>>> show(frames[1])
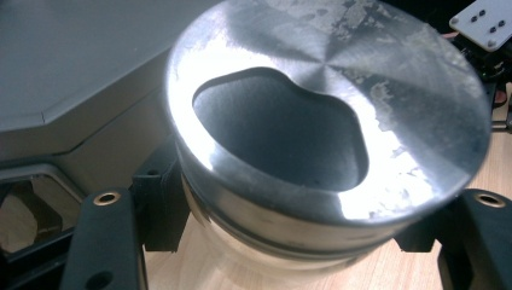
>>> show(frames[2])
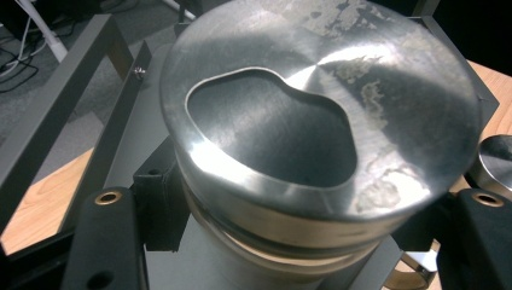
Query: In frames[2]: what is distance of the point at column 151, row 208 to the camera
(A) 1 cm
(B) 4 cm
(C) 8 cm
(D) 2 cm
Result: C
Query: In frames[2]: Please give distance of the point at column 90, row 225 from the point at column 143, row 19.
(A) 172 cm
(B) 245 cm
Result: B
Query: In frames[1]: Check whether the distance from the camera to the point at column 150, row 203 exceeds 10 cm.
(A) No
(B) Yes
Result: A
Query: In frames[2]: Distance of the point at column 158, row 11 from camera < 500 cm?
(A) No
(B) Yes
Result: B
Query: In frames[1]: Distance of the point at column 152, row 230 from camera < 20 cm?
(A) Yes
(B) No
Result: A
